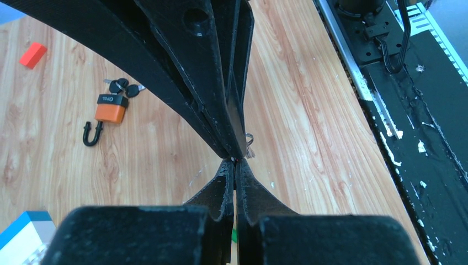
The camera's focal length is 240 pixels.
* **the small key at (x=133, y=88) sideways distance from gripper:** left by 6.7 inches
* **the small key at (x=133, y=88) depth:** 15.3 inches
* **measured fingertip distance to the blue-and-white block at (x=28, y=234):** 13.4 inches
